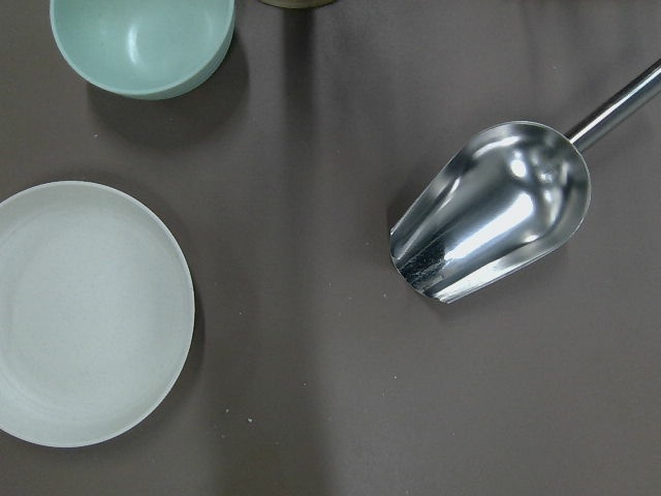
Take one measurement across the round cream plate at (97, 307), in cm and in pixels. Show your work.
Physical size ≈ 19.7 cm
Edge pixels: (97, 184), (97, 441)
Apparent size = 441 − 184 = 257 px
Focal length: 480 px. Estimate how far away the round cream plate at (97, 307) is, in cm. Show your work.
Depth = focal length × physical size / apparent size = 480 × 19.7 / 257 = 36.8 cm
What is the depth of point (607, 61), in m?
0.38
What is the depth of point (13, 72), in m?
0.40
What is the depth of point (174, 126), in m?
0.39
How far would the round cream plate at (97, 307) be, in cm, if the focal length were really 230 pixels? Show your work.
Depth = focal length × physical size / apparent size = 230 × 19.7 / 257 = 17.6 cm
